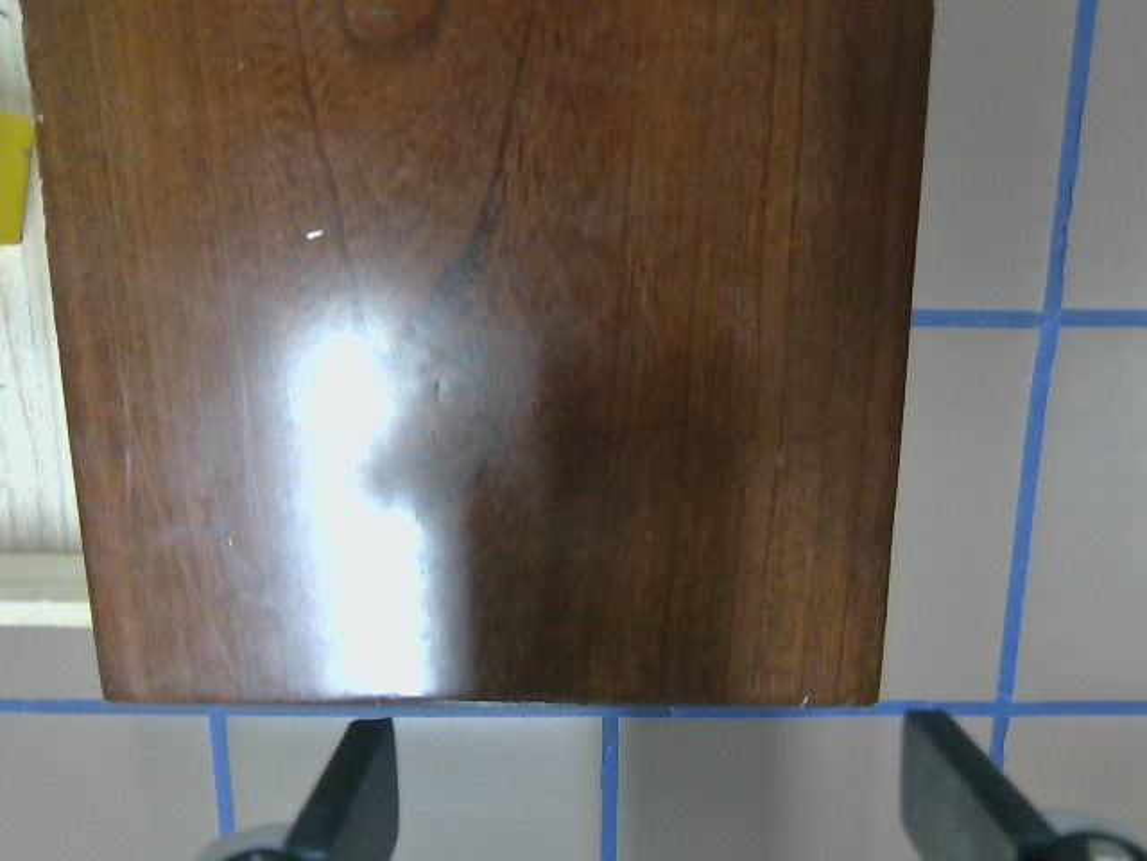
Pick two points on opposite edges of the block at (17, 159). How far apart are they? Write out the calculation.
True span ≈ 5.0 cm
Edges: (17, 113), (17, 244)
Span in pixels = 244 - 113 = 131 px
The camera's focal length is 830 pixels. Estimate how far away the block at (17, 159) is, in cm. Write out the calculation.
Depth = focal length * true span / span in pixels = 830 * 5.0 / 131 = 31.7 cm
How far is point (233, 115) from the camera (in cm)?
23.8
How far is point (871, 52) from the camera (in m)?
0.235
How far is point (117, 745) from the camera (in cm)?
51.4
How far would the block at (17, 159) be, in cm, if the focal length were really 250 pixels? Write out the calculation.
Depth = focal length * true span / span in pixels = 250 * 5.0 / 131 = 9.5 cm
